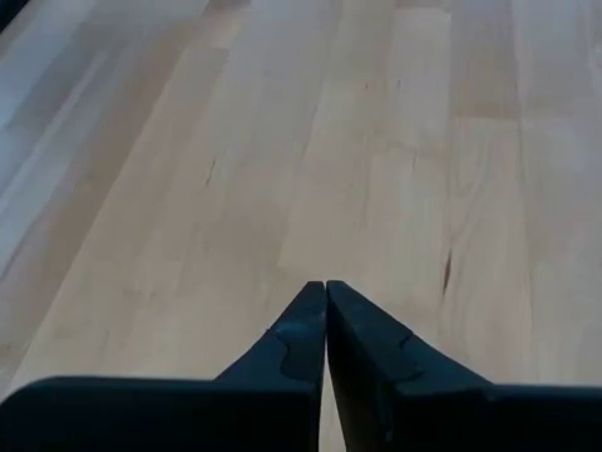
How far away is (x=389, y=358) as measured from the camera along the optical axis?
6.6cm

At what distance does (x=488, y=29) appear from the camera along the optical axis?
0.341 metres

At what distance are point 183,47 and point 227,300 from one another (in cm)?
26.0

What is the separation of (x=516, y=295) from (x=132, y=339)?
219 millimetres

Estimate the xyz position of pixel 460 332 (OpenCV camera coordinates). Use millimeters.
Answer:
(84, 56, 220)

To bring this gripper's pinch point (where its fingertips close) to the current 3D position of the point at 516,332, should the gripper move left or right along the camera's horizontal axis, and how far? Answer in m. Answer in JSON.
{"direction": "right", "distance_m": 0.109}

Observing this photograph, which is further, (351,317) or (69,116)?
(69,116)

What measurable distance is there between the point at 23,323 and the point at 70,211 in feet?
0.276

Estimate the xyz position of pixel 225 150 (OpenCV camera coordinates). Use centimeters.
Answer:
(-5.7, -5.7, 30.2)

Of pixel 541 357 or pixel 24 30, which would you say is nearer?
pixel 541 357

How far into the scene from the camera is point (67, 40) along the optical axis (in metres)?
0.404

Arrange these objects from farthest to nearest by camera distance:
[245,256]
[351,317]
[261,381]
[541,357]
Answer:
[245,256]
[541,357]
[351,317]
[261,381]

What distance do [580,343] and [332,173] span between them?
167mm

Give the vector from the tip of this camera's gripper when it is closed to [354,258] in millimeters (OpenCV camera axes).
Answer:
(28, -1, 138)

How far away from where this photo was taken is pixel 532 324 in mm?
218

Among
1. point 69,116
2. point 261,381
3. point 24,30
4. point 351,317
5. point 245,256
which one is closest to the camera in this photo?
point 261,381

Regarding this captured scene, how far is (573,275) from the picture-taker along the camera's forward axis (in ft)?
0.754

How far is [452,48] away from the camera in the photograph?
334 mm

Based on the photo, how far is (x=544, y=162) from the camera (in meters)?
0.269

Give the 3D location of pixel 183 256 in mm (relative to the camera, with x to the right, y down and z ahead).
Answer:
(-76, 20, 259)

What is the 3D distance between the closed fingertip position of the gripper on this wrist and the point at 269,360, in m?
0.047

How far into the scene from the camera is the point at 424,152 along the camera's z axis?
28.3 cm

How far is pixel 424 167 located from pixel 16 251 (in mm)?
289

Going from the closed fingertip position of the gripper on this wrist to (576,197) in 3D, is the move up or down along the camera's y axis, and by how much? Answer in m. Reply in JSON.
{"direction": "up", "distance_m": 0.037}

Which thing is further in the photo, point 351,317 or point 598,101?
point 598,101

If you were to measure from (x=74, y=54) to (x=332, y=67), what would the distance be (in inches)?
10.21

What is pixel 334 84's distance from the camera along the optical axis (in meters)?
0.326
